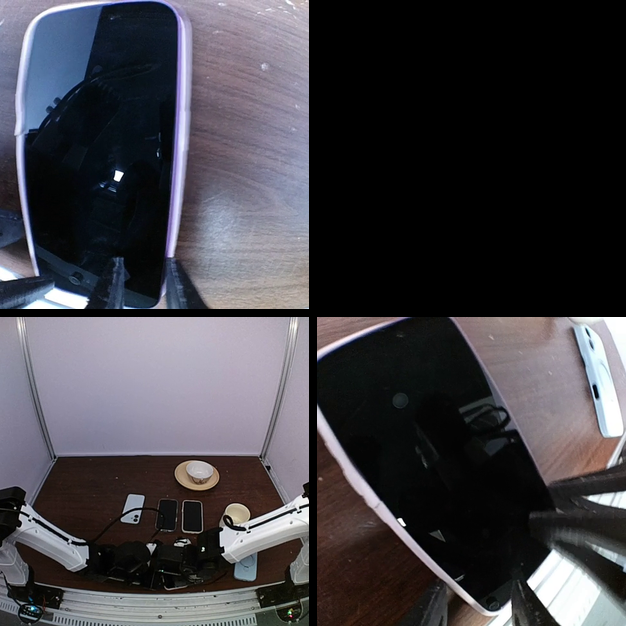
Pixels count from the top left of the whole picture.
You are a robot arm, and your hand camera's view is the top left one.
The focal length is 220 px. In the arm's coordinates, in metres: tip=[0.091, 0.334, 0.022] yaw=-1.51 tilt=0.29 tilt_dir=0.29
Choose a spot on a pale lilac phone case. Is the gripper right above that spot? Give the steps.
Pale lilac phone case: pixel (181, 128)
Where the gripper would land: (148, 267)
Gap right in the picture: about 0.015 m
Gap up in the picture: about 0.065 m
Picture right, in the arm's axes = (cos(yaw), sin(yaw)) = (cos(-1.51), sin(-1.51)) = (0.061, -0.998)
Picture up, in the arm's axes = (-sin(yaw), cos(yaw)) = (0.998, 0.061)
Move = gap right * picture right + gap up * picture up = 0.015 * (0.061, -0.998) + 0.065 * (0.998, 0.061) = (0.066, -0.011) m
Target = tip + move = (0.091, 0.334) + (0.066, -0.011) = (0.157, 0.323) m
Length of the move = sqrt(0.066^2 + (-0.011)^2) = 0.067 m
Lined up (within 0.02 m)? 0.067 >= 0.02, so no
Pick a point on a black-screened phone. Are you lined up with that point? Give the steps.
Black-screened phone: pixel (100, 148)
Where the gripper would land: (148, 267)
Gap right in the picture: about -0.019 m
Gap up in the picture: about 0.057 m
Picture right, in the arm's axes = (cos(yaw), sin(yaw)) = (cos(-1.51), sin(-1.51)) = (0.061, -0.998)
Picture up, in the arm's axes = (-sin(yaw), cos(yaw)) = (0.998, 0.061)
Move = gap right * picture right + gap up * picture up = -0.019 * (0.061, -0.998) + 0.057 * (0.998, 0.061) = (0.056, 0.022) m
Target = tip + move = (0.091, 0.334) + (0.056, 0.022) = (0.147, 0.356) m
Length of the move = sqrt(0.056^2 + 0.022^2) = 0.060 m
Lined up (within 0.02 m)? 0.060 >= 0.02, so no
